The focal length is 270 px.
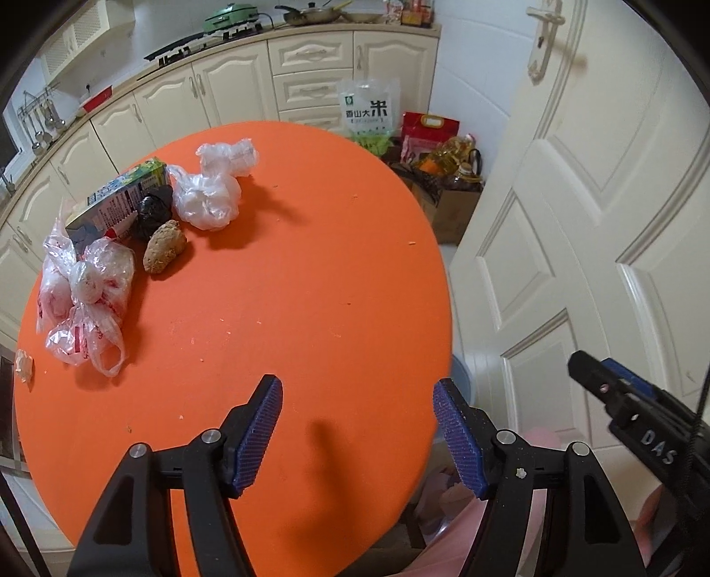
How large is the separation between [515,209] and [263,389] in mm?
638

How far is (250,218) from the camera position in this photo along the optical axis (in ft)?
0.69

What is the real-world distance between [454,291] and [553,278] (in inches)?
21.36

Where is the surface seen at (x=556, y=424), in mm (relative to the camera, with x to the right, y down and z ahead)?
(381, 214, 386)

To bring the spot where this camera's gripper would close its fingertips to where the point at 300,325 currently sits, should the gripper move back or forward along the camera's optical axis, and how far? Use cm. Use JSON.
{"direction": "forward", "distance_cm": 3.7}

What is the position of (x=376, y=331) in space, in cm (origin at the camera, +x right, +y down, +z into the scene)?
(1.3, 1.2, 16.6)

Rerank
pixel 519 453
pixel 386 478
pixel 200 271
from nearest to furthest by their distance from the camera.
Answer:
pixel 519 453 < pixel 386 478 < pixel 200 271

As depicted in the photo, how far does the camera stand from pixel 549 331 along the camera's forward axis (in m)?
0.44

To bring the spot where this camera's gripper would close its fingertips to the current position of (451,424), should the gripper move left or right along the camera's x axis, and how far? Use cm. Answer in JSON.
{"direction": "right", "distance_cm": 3.7}

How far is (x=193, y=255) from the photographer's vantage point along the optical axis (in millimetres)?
195

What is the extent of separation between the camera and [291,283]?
0.18 meters

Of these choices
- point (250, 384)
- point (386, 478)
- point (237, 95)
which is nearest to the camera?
point (386, 478)

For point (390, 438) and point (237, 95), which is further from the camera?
point (237, 95)

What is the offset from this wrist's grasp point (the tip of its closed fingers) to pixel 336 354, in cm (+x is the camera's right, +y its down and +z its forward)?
(-1.1, -0.9, 2.8)

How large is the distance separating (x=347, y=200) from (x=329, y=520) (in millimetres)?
229

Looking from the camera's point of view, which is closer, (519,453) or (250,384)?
(519,453)

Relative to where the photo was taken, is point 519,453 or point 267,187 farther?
point 267,187

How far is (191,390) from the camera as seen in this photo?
14.6cm

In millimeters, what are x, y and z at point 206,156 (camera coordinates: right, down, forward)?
(-114, -118, 163)

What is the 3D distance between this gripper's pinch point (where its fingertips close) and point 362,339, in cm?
3.8

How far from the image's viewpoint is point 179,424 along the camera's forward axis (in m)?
0.14

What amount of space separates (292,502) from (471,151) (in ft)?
3.46

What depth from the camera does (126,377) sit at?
0.15 m

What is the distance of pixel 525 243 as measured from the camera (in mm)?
506

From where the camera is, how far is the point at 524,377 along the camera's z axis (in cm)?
52.5

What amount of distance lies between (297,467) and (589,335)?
1.453ft

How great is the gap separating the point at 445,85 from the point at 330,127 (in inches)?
25.55
